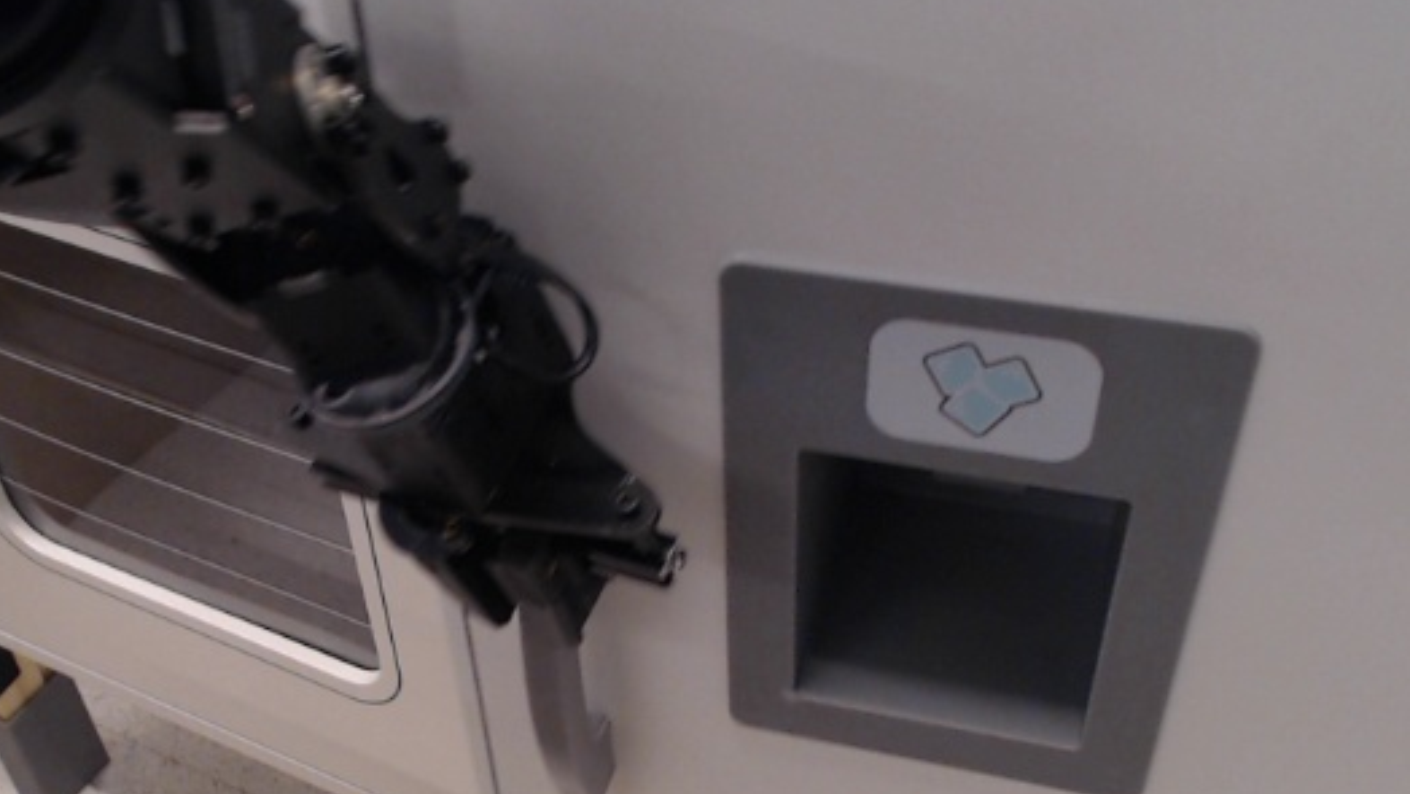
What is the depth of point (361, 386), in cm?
33.5
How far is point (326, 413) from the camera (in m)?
0.34
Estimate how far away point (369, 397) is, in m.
0.33
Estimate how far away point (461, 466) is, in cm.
35.7
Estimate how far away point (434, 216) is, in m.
0.32
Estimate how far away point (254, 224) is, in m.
0.32
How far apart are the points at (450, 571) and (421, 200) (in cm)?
12.3
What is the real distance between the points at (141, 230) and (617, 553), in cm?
13.0
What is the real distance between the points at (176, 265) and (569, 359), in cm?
10.6
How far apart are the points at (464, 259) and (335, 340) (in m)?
0.04
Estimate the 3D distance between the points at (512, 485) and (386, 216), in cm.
8.9
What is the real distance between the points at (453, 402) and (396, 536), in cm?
6.9
